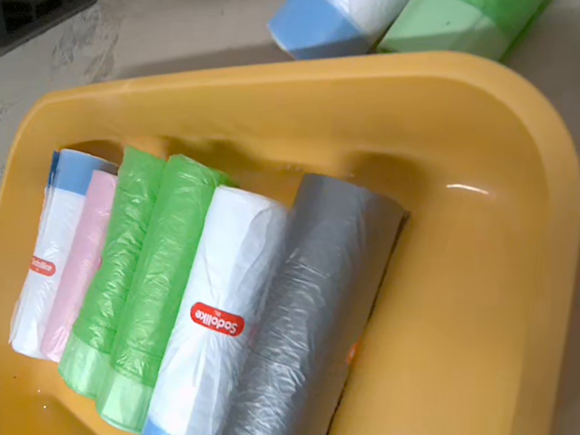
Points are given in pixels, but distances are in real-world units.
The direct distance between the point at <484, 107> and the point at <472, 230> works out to 67 millimetres.
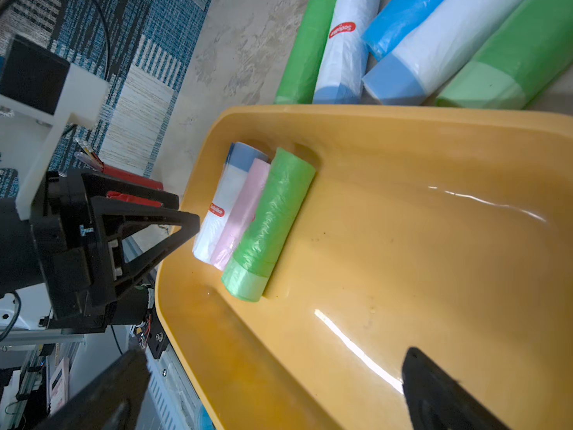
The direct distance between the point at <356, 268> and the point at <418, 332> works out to 64 millimetres.
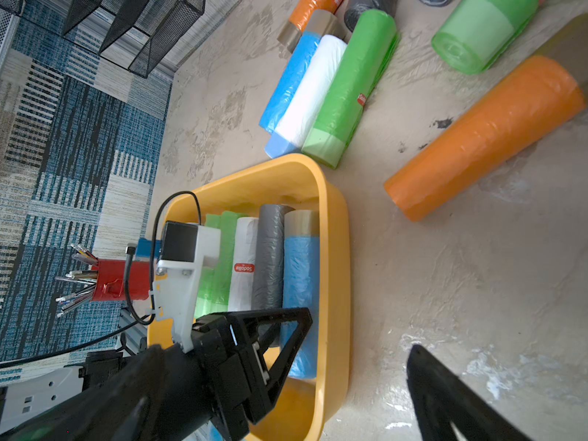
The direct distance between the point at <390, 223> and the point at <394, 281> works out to 52 millimetres.
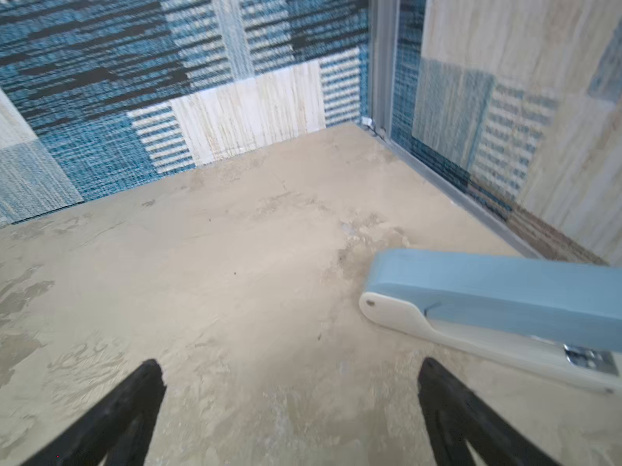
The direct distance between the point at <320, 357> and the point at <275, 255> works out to 115 millimetres.
